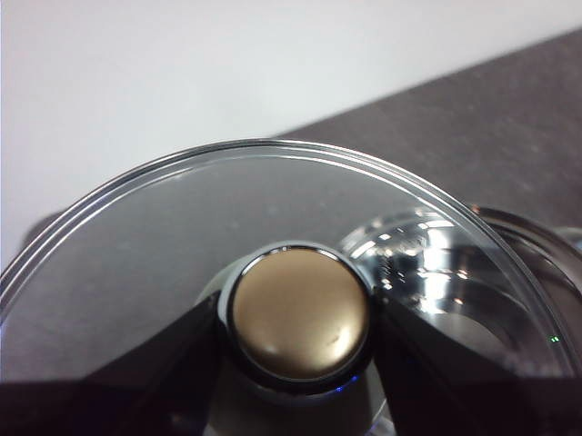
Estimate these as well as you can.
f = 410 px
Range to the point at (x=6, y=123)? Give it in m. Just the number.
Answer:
0.634
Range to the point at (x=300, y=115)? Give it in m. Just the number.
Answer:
0.789
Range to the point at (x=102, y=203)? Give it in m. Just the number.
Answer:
0.171
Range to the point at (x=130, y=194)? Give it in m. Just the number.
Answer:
0.174
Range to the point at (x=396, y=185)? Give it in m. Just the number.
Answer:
0.186
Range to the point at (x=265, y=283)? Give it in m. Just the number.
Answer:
0.108
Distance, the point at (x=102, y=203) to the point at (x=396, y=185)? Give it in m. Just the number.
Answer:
0.126
